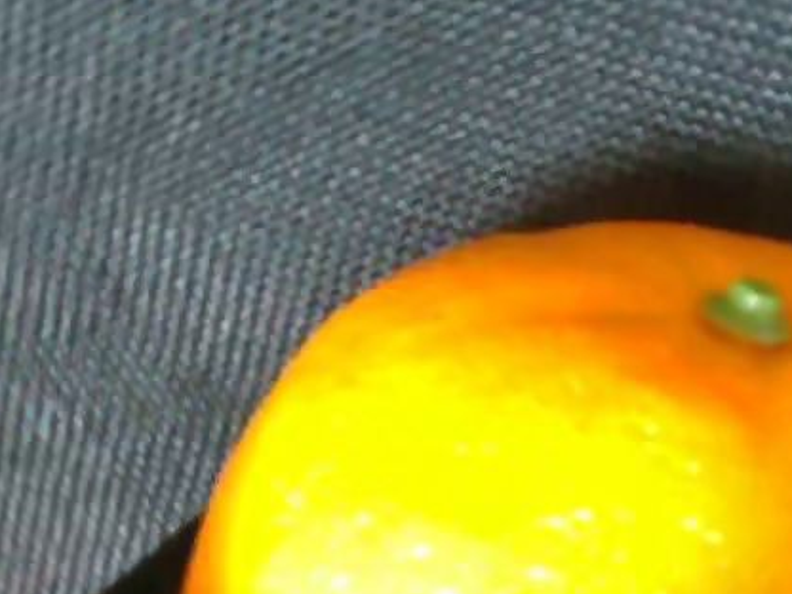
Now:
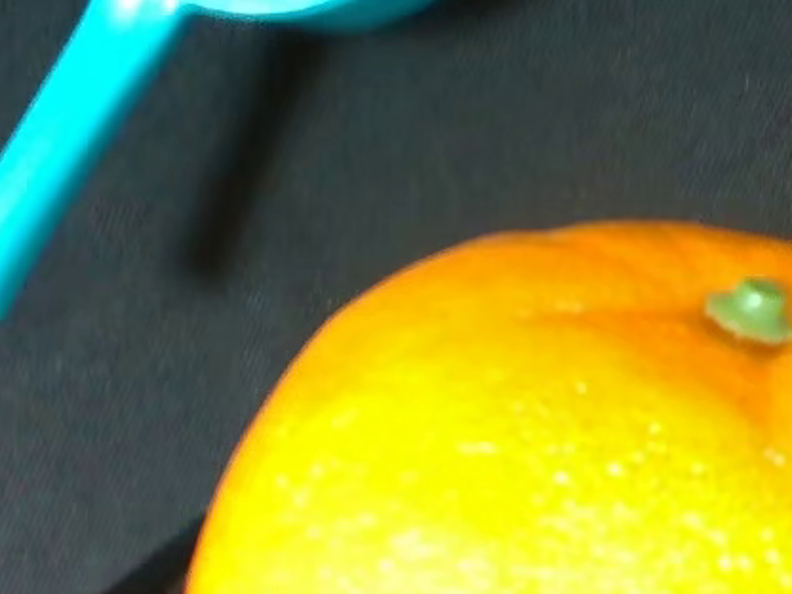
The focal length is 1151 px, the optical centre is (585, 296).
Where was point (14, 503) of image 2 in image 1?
out of view
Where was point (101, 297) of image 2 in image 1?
out of view
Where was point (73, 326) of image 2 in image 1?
out of view
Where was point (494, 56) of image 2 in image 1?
out of view
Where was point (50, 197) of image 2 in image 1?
out of view
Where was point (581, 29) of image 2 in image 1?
out of view
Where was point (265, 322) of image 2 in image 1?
out of view
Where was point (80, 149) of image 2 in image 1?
out of view
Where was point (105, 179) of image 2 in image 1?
out of view
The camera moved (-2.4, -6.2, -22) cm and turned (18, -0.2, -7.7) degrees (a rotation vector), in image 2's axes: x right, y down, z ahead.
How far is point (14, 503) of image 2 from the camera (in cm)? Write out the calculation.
Same point in image 1: out of view, so can't triangulate
Estimated depth ≈ 34.6 cm
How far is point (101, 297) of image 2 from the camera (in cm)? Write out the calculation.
Same point in image 1: out of view, so can't triangulate
Estimated depth ≈ 33.8 cm
